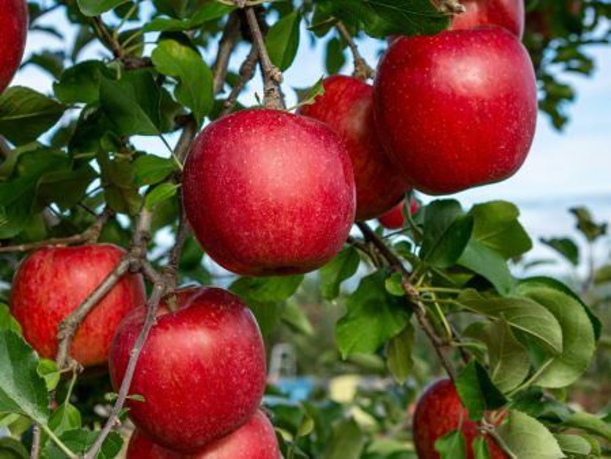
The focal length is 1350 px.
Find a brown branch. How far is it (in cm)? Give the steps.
Position in the image: (410, 296)
Endpoints: (365, 223), (455, 378)
Size in the image = √((455 − 365)² + (378 − 223)²) = 179 px
Actual size ≈ 10.0 cm
Depth = focal length × actual size ÷ size in the image = 1350 × 10.0 ÷ 179 = 75.4 cm
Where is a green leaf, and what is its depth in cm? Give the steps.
Position in the image: (570, 336)
Endpoints: (553, 289), (575, 380)
Size in the image = √((575 − 553)² + (380 − 289)²) = 94 px
Actual size ≈ 5.1 cm
Depth = focal length × actual size ÷ size in the image = 1350 × 5.1 ÷ 94 = 73.2 cm
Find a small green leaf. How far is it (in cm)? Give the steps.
Position in the image: (371, 317)
Endpoints: (344, 357), (384, 273)
Size in the image = √((384 − 344)² + (357 − 273)²) = 93 px
Actual size ≈ 5.2 cm
Depth = focal length × actual size ÷ size in the image = 1350 × 5.2 ÷ 93 = 75.5 cm
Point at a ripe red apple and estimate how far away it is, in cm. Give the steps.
Position in the image: (269, 193)
Endpoints: (189, 154), (348, 231)
Size in the image = √((348 − 189)² + (231 − 154)²) = 177 px
Actual size ≈ 8.0 cm
Depth = focal length × actual size ÷ size in the image = 1350 × 8.0 ÷ 177 = 61.0 cm
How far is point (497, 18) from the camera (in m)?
0.707
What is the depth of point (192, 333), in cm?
62.9
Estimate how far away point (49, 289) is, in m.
0.717
